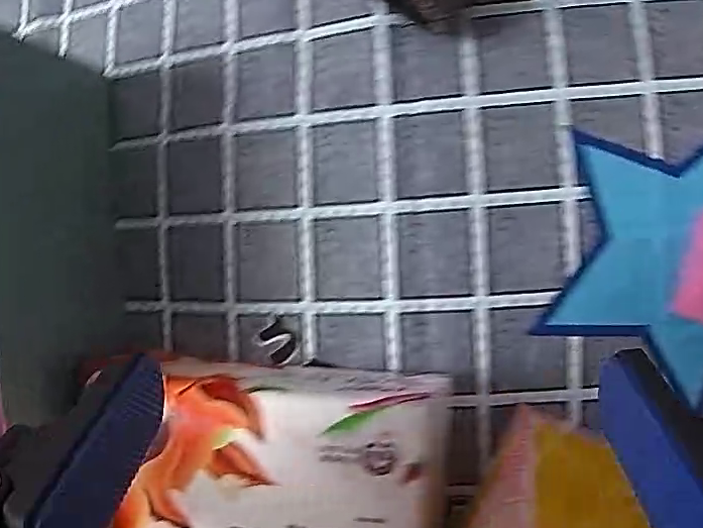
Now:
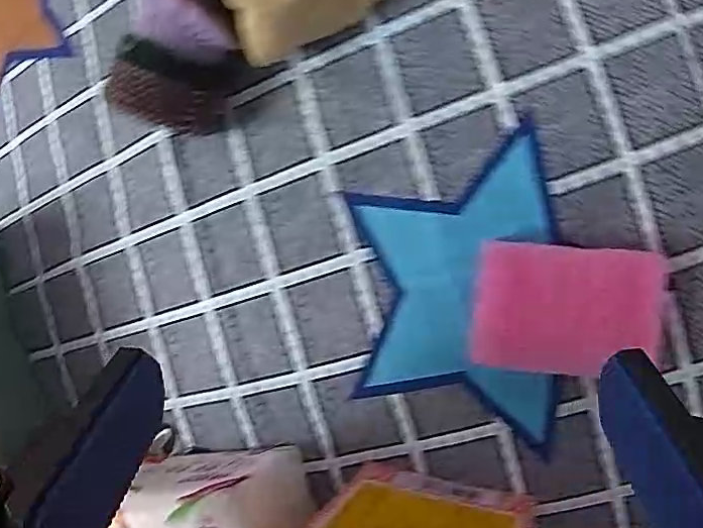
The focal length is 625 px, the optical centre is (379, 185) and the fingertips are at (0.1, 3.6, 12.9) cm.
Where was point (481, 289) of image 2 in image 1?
[699, 247]
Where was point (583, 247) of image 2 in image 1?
out of view
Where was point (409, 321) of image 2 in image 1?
[608, 266]
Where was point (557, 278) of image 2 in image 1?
out of view
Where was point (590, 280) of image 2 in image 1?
out of view
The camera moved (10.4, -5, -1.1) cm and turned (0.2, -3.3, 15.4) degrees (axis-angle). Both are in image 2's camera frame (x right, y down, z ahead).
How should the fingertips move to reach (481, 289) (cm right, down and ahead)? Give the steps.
Same point in image 1: (699, 247)
Lens distortion: too large to triangulate
Depth by eye ≈ 22.5 cm
Right of the camera = (x - centre x) × depth / focal length = (481 - 379) × 22.5 / 625 = 3.7 cm
Down from the camera = (y - centre y) × depth / focal length = (289 - 185) × 22.5 / 625 = 3.7 cm
Offset = (right, down, depth) - fingertips = (3.7, 3.7, 22.5) - (0.1, 3.6, 12.9) = (3.6, 0.1, 9.6) cm
Between the fingers? no
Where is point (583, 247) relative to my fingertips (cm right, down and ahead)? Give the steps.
Same point in image 1: out of view, so can't triangulate
Depth by eye ≈ 23.2 cm
Right of the camera ≈ 7.9 cm
Down from the camera ≈ 2.4 cm
Offset = (right, down, depth) - fingertips = (7.9, 2.4, 23.2) - (0.1, 3.6, 12.9) = (7.8, -1.2, 10.3) cm
Between the fingers? no
